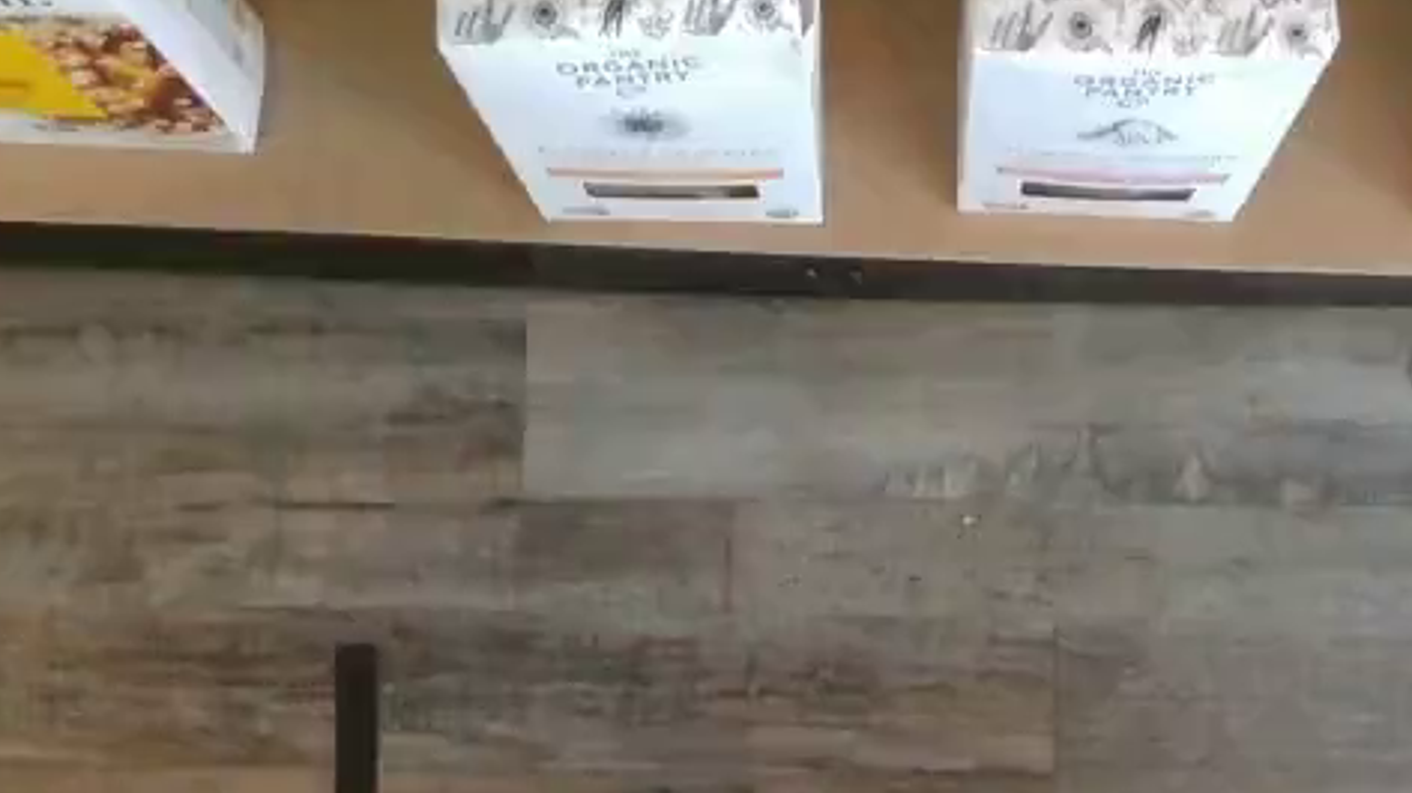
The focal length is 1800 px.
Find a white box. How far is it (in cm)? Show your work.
Position in the image: (1153, 34)
Opposite edges: (964, 43), (1335, 43)
Size in the image = 1335 - 964 = 371 px
Real size ≈ 12.3 cm
Distance = focal length × real size / size in the image = 1800 × 12.3 / 371 = 59.7 cm
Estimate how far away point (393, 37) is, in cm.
77.8
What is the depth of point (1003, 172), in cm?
72.0
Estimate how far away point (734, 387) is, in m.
0.84
